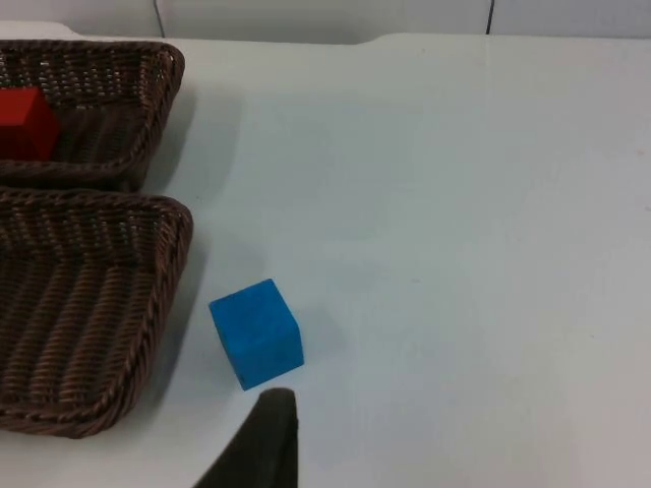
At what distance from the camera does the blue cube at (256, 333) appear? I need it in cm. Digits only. 41.6
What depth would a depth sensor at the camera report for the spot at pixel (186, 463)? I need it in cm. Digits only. 41.3
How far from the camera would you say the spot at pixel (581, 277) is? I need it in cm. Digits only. 49.6
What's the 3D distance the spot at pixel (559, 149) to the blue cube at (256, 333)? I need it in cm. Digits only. 35.8
